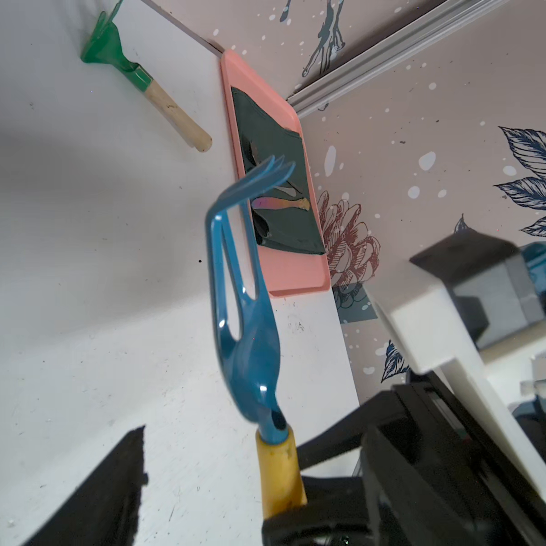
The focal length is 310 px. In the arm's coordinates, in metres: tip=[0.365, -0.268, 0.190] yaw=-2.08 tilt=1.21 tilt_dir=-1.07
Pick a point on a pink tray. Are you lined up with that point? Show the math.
Pink tray: pixel (296, 274)
Where the gripper would land if lowered straight down: (22, 432)
Gap right in the image ≈ 0.353 m
Gap up in the image ≈ 0.226 m
Image right, in the arm's axes = (cos(yaw), sin(yaw)) = (cos(-2.08), sin(-2.08)) = (-0.487, -0.873)
Image up, in the arm's axes = (-sin(yaw), cos(yaw)) = (0.873, -0.487)
Move = gap right · image right + gap up · image up = 0.353 · (-0.487, -0.873) + 0.226 · (0.873, -0.487) = (0.025, -0.418) m
Target = tip + move = (0.365, -0.268) + (0.025, -0.418) = (0.390, -0.686) m
Length of the move = √(0.025² + (-0.418)²) = 0.419 m
Lined up (within 0.02 m)? 0.419 ≥ 0.02, so no
